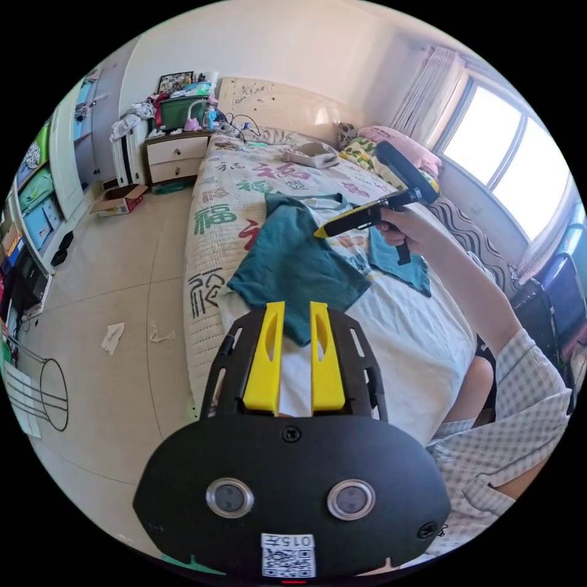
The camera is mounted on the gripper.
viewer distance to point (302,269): 25.2 centimetres
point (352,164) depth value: 105.4 centimetres
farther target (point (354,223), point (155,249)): point (155,249)
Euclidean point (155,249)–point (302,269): 96.4 centimetres
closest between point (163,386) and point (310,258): point (310,258)
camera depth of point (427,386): 21.1 centimetres
